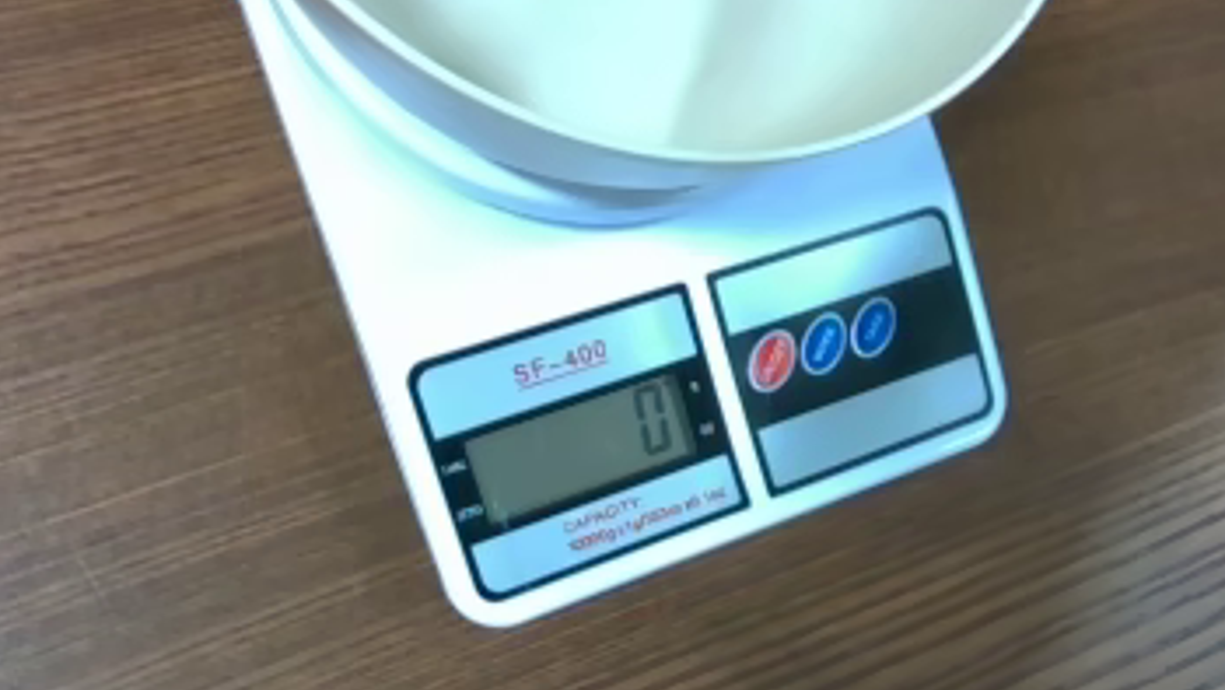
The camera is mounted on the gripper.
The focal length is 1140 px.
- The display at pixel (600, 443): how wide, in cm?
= 1.9
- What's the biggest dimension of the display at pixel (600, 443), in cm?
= 5.0
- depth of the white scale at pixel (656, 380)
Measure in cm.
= 26.3
